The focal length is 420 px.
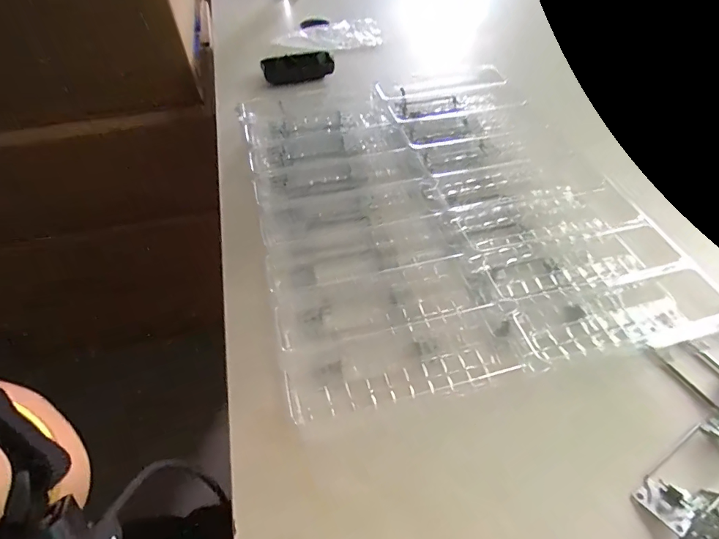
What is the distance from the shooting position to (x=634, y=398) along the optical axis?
305 mm

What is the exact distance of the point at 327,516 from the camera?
27.9 centimetres

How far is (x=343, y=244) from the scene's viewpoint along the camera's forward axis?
1.312ft

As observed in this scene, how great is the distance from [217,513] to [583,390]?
11.50 inches

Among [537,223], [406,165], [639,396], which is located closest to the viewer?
[639,396]

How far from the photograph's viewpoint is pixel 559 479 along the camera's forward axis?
0.286 m

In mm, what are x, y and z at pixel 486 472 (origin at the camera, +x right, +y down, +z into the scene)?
(89, 142, 289)

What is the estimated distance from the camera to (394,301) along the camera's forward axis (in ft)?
1.203

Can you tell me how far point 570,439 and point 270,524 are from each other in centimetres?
21.6

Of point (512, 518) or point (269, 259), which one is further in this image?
point (269, 259)

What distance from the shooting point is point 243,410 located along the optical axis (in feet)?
1.056

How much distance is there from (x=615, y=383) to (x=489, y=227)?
16.8 cm

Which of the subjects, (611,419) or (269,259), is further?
(269,259)

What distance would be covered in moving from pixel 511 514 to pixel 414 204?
27.7 cm

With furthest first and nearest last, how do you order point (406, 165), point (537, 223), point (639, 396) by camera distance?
point (406, 165)
point (537, 223)
point (639, 396)

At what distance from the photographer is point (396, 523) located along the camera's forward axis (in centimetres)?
27.4

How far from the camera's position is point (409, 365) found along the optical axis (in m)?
0.326

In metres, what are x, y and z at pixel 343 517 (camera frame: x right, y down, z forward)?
(-0.010, 0.166, 0.279)

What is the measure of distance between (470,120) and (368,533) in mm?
440

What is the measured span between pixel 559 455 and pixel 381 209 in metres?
0.262

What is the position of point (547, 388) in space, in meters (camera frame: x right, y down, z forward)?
(0.140, 0.089, 0.308)

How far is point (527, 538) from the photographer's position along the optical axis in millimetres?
267

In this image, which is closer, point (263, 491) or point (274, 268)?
point (263, 491)
